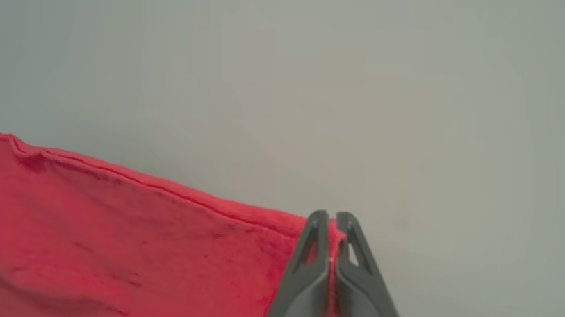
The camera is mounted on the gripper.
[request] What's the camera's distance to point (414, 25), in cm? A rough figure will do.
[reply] 25 cm
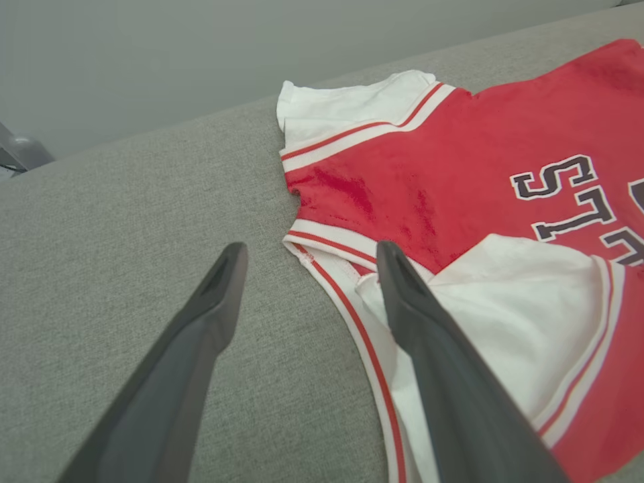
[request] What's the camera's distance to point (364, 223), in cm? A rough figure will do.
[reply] 21 cm
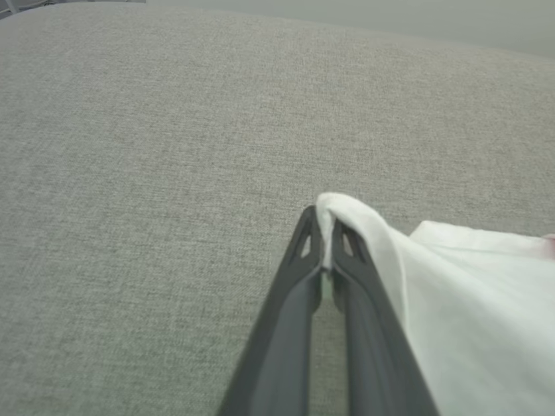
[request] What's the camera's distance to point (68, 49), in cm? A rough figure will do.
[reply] 26 cm
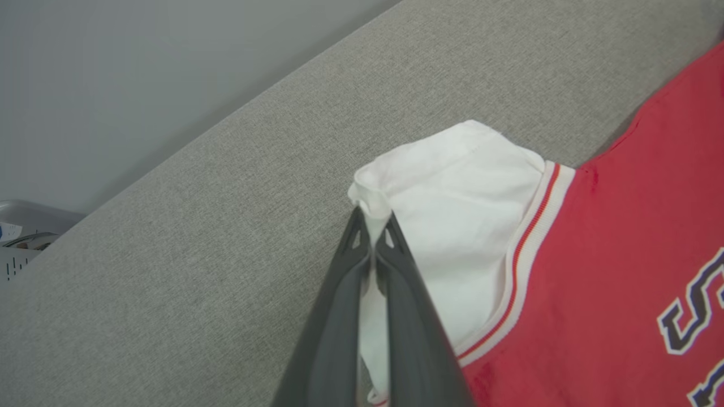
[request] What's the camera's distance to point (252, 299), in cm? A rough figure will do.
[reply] 16 cm
